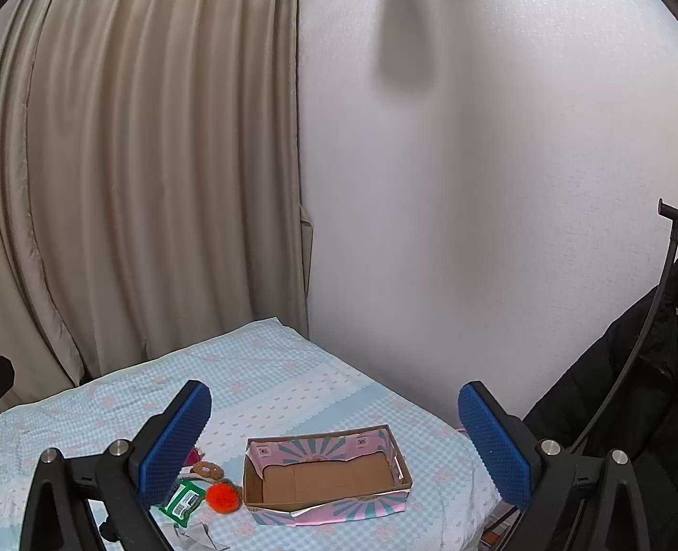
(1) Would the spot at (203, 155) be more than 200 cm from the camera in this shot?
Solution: Nope
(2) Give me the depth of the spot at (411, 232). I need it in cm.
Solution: 84 cm
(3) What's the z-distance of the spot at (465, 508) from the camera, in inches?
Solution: 17 in
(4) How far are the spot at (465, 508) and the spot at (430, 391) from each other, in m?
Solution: 0.47 m
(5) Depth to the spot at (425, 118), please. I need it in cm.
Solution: 71 cm
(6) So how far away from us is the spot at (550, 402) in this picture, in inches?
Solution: 20 in
